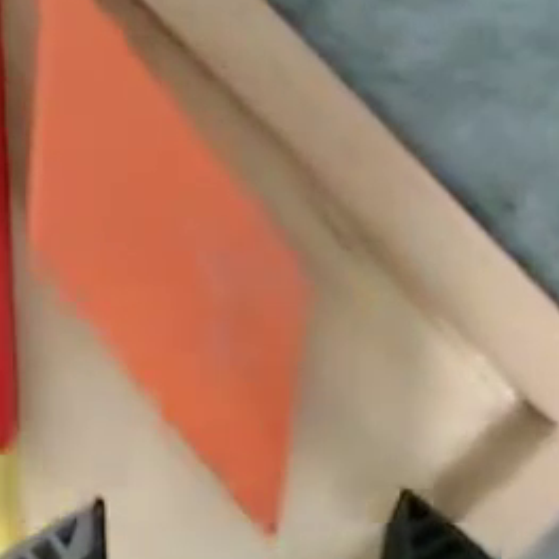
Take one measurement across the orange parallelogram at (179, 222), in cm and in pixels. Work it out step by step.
Actual size ≈ 2.5 cm
Edge pixels: (74, 306), (238, 176)
Size in the image = √((238 - 74)² + (306 - 176)²) = 209 px
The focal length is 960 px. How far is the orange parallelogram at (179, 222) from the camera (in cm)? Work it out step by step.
Depth = focal length · actual size / size in the image = 960 · 2.5 / 209 = 11.5 cm
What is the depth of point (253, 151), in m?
0.119
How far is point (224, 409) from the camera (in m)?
0.119
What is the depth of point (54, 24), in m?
0.110
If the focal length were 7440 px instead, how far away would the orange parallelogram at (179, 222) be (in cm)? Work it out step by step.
Depth = focal length · actual size / size in the image = 7440 · 2.5 / 209 = 89.0 cm
